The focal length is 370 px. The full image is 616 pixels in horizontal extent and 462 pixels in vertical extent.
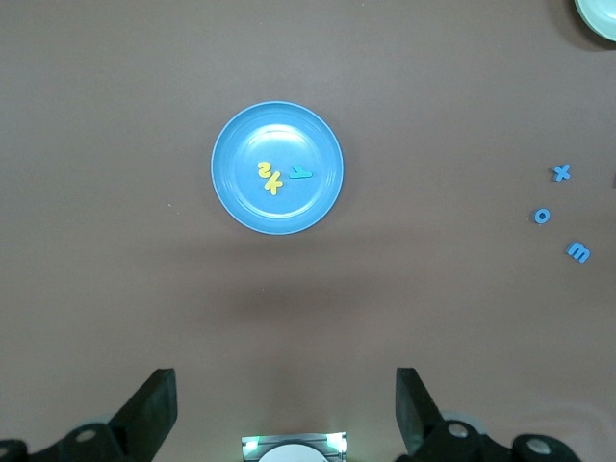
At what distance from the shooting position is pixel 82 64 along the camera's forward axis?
539mm

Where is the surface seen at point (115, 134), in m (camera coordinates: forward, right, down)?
(0.562, -0.296, -0.153)

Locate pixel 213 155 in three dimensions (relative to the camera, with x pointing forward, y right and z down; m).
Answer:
(0.547, -0.144, -0.117)

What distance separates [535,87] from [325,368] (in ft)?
1.889

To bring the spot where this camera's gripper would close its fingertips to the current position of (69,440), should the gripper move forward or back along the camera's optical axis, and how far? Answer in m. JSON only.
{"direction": "back", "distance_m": 0.063}

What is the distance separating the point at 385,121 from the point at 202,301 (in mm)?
417

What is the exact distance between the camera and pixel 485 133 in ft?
1.922

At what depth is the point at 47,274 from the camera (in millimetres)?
606

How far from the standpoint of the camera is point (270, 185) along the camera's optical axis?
580 millimetres

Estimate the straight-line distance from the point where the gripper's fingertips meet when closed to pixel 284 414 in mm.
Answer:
588

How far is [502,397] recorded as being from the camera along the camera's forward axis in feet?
2.289

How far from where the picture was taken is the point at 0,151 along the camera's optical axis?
560mm

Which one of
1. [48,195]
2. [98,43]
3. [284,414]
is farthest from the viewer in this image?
[284,414]

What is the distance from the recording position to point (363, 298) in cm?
64.0

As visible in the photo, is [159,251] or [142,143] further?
[159,251]

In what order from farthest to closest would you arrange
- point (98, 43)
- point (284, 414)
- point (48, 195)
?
point (284, 414)
point (48, 195)
point (98, 43)

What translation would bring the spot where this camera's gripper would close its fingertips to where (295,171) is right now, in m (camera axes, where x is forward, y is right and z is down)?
(0.416, -0.013, -0.161)

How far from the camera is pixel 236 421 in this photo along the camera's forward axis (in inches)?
26.97

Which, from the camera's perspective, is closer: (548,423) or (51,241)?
(51,241)

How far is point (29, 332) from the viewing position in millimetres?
627

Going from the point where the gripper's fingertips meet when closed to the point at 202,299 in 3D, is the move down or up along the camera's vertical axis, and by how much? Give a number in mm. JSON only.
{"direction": "down", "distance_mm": 47}

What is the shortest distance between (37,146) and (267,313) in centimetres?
44.0

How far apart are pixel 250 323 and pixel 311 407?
20.0cm

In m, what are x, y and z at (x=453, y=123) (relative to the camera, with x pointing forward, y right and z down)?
(0.580, 0.223, -0.174)

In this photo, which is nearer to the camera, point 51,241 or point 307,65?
point 307,65

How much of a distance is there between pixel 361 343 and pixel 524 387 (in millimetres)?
328

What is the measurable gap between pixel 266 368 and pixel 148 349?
206 millimetres
